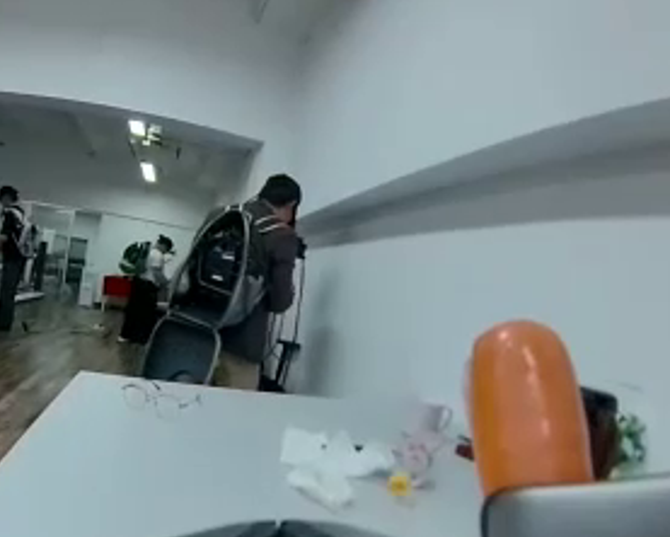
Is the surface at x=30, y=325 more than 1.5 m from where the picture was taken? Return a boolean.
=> True
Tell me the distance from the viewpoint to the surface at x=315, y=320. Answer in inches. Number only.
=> 76.9
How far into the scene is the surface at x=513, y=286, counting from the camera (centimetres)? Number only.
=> 95.8
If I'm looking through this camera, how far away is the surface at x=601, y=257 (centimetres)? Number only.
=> 75.9
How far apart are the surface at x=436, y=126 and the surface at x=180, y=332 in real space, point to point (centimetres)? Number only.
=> 110.8
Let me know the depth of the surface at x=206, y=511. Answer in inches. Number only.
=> 13.4
